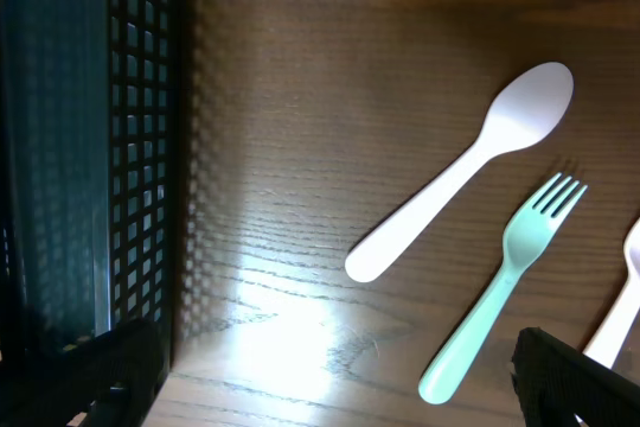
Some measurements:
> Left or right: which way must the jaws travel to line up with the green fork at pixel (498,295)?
right
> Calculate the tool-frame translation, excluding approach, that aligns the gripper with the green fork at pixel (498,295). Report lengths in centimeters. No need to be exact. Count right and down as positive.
(10, 7)
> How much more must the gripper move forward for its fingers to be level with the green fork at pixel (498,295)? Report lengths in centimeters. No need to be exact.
11
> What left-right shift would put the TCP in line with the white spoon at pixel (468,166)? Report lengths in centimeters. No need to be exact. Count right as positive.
7
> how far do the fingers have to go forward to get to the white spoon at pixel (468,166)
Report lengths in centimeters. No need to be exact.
13
